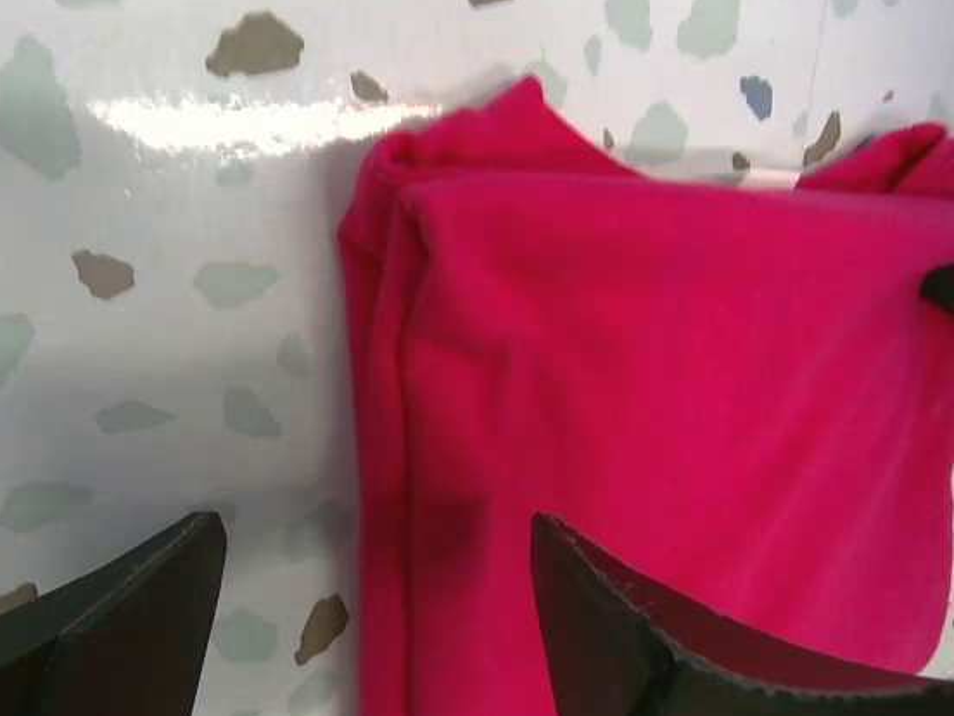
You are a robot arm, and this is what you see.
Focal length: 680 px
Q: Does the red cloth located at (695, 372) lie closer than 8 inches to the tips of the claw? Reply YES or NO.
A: YES.
